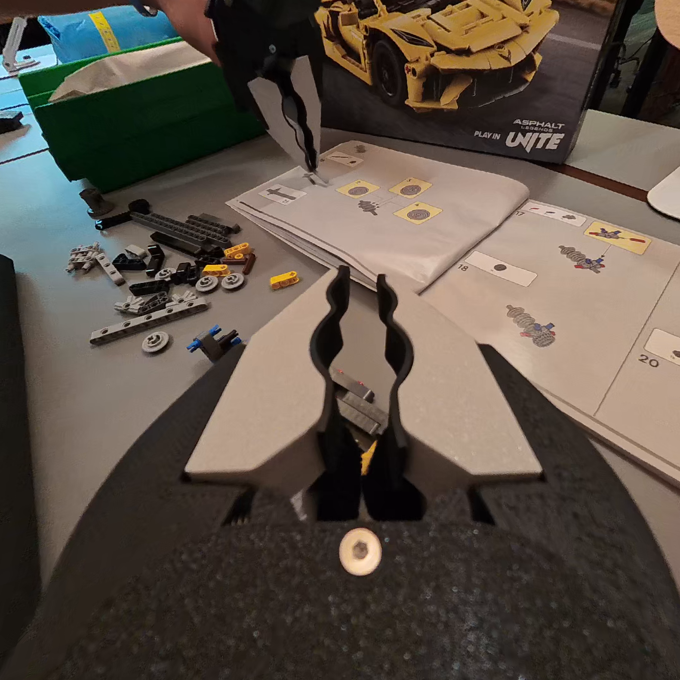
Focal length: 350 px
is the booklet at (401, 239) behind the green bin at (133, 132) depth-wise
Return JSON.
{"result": false}
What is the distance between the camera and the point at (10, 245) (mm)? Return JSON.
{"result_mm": 396}
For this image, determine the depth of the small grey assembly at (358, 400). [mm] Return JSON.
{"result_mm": 211}
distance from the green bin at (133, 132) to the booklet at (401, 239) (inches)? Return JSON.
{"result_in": 14.2}
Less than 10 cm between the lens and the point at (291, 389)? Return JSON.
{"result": true}
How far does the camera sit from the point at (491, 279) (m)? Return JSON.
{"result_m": 0.257}
